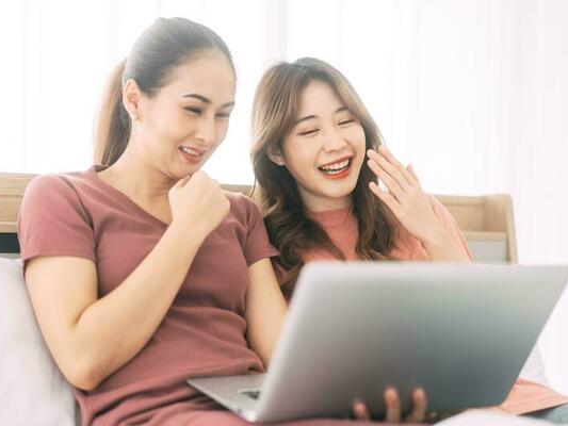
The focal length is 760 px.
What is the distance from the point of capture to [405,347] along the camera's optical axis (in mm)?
860

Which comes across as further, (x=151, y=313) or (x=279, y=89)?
(x=279, y=89)

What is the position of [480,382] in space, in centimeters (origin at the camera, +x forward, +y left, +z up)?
(97, -25, -22)

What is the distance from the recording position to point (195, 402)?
1.10 metres

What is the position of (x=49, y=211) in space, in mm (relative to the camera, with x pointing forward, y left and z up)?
(1151, 355, 2)

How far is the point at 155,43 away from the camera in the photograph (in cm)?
131

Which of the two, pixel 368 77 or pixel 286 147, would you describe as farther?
pixel 368 77

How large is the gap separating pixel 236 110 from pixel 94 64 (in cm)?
43

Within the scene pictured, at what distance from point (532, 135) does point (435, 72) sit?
467 millimetres

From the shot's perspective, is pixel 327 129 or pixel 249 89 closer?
pixel 327 129

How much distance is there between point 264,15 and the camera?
2.28 m

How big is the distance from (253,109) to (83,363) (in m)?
0.75

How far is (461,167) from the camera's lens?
270cm

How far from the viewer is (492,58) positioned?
109 inches

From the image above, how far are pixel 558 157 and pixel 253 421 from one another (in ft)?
7.35

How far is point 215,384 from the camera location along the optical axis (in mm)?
1079

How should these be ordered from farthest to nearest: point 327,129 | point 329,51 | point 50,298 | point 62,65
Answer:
point 329,51 → point 62,65 → point 327,129 → point 50,298

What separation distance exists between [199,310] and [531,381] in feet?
2.47

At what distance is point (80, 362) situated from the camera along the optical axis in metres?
1.06

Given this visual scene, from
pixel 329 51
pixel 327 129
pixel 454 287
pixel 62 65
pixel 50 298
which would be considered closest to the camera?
pixel 454 287

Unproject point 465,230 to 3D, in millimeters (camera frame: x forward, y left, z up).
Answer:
(2105, -499, -48)

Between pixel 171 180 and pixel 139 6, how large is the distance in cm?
91

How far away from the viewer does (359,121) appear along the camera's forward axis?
5.25ft
